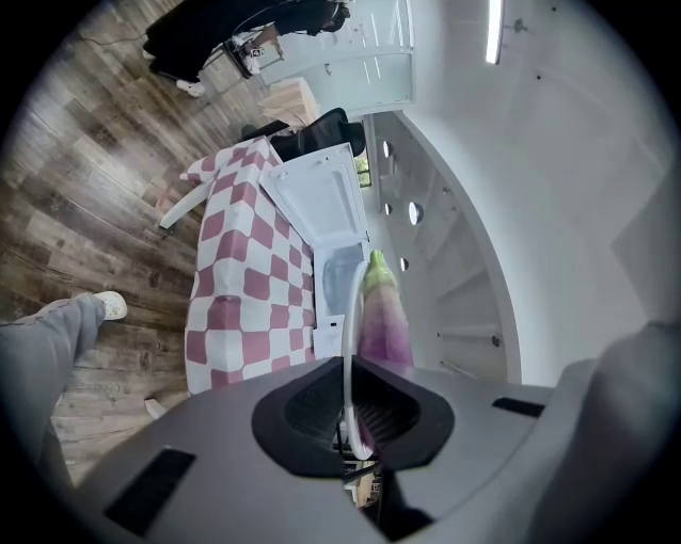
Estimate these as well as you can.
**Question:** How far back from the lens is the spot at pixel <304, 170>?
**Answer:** 356 mm.

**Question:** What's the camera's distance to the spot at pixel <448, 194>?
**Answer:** 3241 mm.

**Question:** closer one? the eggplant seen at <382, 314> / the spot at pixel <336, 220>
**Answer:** The eggplant seen at <382, 314>.

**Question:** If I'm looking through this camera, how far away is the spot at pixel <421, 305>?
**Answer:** 5167 mm.

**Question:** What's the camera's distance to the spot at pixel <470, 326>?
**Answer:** 3198 mm.

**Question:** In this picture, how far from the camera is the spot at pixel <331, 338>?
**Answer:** 523 mm.

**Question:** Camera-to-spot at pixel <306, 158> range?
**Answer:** 338 mm.

